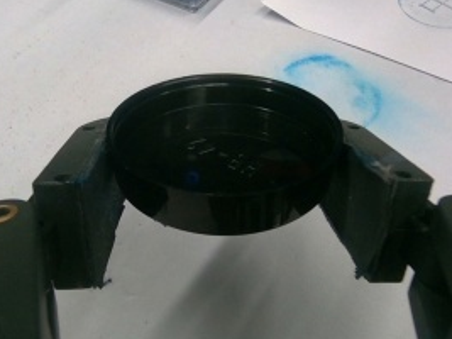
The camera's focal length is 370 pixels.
The round black cap at (x=226, y=158) width, in cm?
Something like 4.9cm.

So how far away from us is the round black cap at (x=226, y=158) in this picture, in cm?
Close to 9.2cm.

